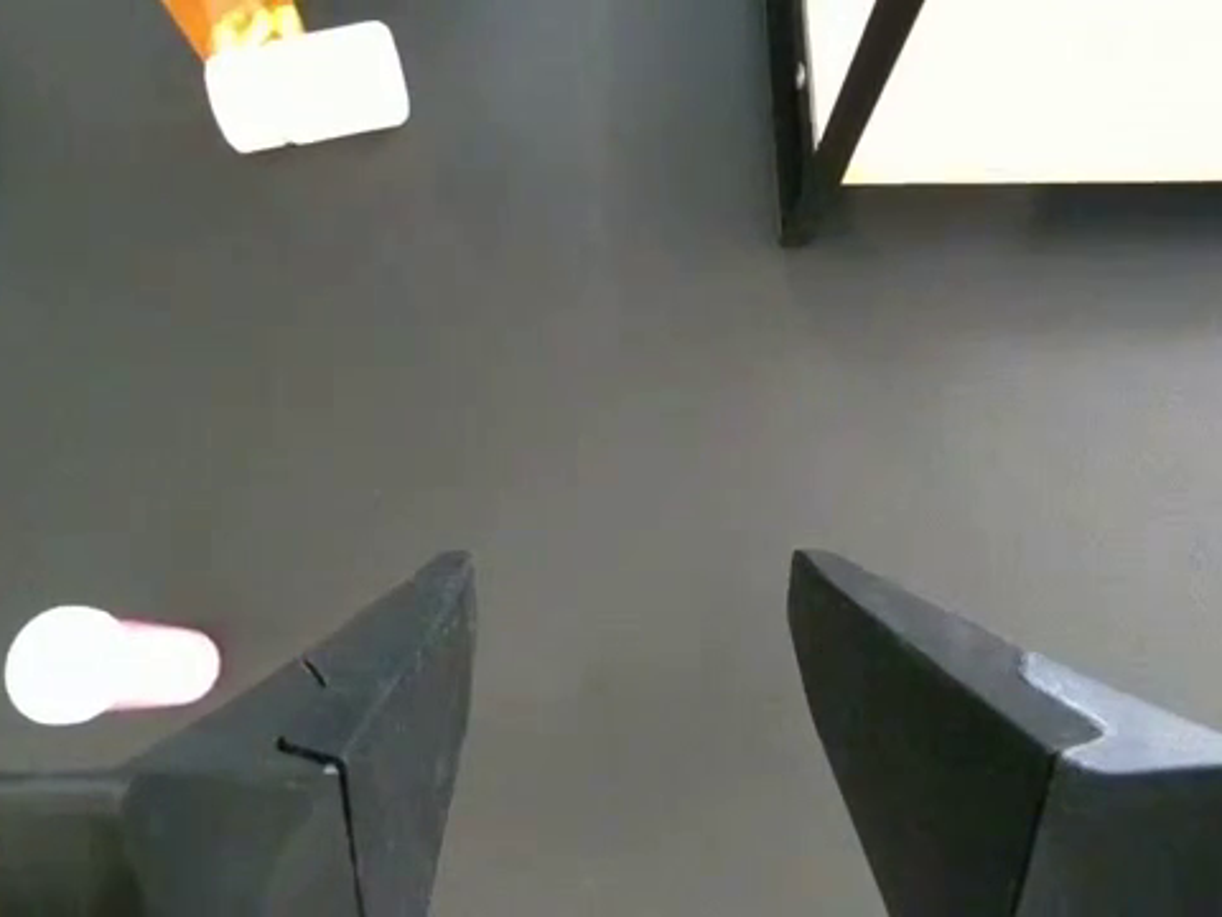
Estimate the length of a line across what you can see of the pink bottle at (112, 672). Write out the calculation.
Real span ~ 2.3 cm
Edge pixels: (112, 615), (112, 711)
Span in pixels = 711 - 615 = 96 px
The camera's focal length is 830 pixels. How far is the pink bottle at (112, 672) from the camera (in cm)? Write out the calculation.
Depth = focal length * real span / span in pixels = 830 * 2.3 / 96 = 19.9 cm
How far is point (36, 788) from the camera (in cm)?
3.5
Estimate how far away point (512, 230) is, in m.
0.29
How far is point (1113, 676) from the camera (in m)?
0.24
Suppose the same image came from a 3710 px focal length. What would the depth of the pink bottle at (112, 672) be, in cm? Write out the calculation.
Depth = focal length * real span / span in pixels = 3710 * 2.3 / 96 = 88.9 cm
